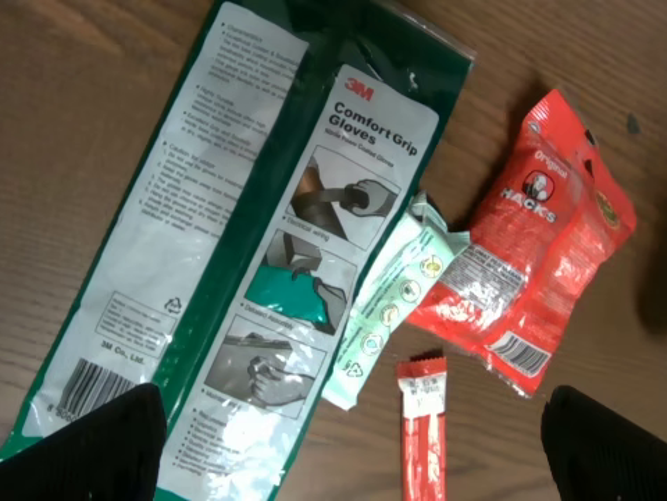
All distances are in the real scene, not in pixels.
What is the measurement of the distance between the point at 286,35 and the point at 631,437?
229 mm

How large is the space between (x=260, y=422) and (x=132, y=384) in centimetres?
6.7

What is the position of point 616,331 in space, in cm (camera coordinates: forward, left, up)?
(33.0, -21.3, -6.1)

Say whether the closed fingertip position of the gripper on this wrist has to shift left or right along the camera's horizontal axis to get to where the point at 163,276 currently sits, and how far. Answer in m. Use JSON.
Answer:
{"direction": "left", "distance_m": 0.088}

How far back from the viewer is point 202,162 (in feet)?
0.764

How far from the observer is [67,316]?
0.774 ft

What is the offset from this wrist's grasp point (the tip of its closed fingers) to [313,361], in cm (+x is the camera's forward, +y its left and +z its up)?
(13.8, 1.3, -2.3)

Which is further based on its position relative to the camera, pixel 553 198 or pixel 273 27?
pixel 553 198

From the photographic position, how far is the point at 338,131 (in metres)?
0.233

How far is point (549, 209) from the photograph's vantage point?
25.7 cm

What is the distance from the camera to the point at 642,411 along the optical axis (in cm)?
34.4

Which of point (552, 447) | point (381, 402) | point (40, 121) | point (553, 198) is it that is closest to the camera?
point (552, 447)

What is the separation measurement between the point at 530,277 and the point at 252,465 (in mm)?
187

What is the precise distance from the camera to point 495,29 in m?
0.283

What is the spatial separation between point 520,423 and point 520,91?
0.230m

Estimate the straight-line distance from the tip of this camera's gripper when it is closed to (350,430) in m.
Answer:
0.204

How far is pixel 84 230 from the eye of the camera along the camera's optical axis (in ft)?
0.771

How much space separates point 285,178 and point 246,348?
0.088 m

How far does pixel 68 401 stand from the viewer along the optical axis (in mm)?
229

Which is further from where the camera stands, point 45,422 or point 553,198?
point 553,198

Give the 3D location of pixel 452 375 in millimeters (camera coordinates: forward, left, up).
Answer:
(297, -79, -83)

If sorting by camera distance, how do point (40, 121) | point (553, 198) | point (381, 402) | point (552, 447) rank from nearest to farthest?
point (552, 447) < point (40, 121) < point (553, 198) < point (381, 402)

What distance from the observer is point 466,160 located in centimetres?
28.6

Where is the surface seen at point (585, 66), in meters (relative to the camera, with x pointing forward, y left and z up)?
(0.302, -0.174, 0.127)

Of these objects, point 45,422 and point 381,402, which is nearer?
point 45,422

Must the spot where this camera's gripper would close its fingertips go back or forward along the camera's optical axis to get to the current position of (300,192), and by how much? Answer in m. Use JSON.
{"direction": "forward", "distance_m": 0.136}
